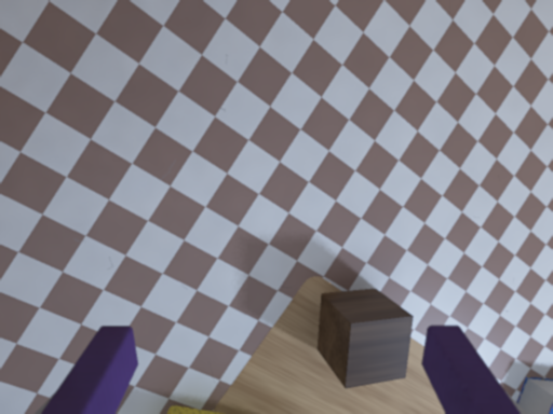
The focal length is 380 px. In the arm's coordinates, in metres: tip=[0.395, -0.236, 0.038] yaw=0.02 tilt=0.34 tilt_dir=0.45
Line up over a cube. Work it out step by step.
Cube: at (364, 336)
Spot straight below the gripper: (213, 228)
Offset right in the image ≈ 0.084 m
Offset up in the image ≈ -0.065 m
Image right, in the arm's axes = (cos(yaw), sin(yaw)) = (cos(0.02), sin(0.02)) = (1.000, 0.020)
Image up, in the arm's axes = (-sin(yaw), cos(yaw)) = (-0.020, 1.000)
Move = offset right × image right + offset up × image up = 0.084 × (1.000, 0.020) + (-0.065) × (-0.020, 1.000) = (0.085, -0.063) m
Goal = tip + move = (0.395, -0.236) + (0.085, -0.063) = (0.480, -0.299) m
Length of the move = √(0.085² + (-0.063)²) = 0.106 m
Lined up before moving (within 0.02 m)? 0.106 ≥ 0.02, so no
